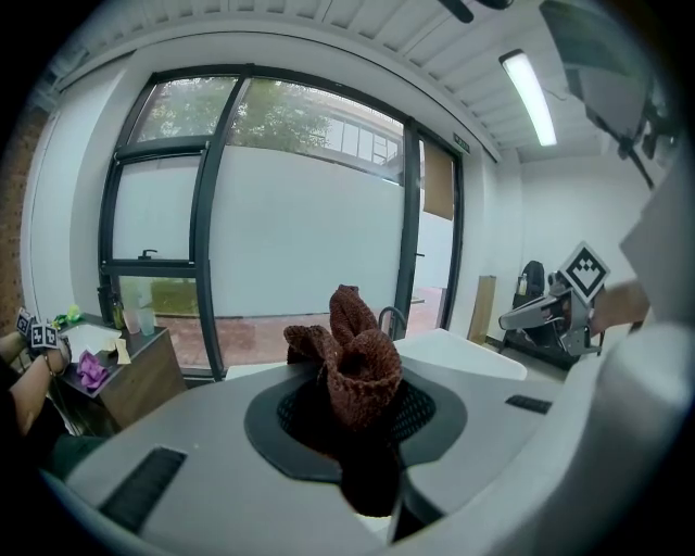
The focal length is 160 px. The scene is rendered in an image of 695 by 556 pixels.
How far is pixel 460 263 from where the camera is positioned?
5.931ft

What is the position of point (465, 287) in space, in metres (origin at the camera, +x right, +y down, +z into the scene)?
(1.438, 0.149, 1.781)

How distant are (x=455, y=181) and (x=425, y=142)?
2.062 feet

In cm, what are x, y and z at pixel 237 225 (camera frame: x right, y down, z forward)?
(-71.8, -32.2, 91.3)

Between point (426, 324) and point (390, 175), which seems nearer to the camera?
point (390, 175)

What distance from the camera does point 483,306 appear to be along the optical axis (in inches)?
69.17

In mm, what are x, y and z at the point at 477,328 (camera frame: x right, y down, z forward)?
(1677, 699, 1772)

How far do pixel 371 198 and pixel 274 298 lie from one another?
1077 millimetres

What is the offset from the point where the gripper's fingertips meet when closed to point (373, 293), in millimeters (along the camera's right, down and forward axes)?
(201, 108, 1298)

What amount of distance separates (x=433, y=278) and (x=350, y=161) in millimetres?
1446

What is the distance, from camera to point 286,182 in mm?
987

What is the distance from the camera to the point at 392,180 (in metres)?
1.316

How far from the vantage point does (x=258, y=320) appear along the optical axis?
3.488 feet

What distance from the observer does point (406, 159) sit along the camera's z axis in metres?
1.327

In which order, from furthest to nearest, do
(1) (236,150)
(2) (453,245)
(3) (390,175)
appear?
(2) (453,245), (3) (390,175), (1) (236,150)

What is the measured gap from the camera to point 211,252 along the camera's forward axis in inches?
34.23

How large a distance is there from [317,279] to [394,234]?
2.558ft

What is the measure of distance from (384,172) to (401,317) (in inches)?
48.07

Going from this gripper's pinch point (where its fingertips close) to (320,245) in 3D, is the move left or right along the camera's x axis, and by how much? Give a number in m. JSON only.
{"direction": "left", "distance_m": 0.211}

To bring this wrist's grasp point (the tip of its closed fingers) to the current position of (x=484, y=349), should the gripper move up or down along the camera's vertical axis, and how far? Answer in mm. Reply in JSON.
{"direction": "down", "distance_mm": 445}

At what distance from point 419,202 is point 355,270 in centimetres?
91.9

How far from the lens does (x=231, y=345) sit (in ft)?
3.285

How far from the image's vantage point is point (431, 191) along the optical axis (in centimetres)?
149.9

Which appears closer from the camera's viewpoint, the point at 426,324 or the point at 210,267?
the point at 210,267

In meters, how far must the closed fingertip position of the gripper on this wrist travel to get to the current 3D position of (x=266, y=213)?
1.123

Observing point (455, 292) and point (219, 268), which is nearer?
point (219, 268)

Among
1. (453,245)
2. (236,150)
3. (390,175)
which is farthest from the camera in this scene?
(453,245)
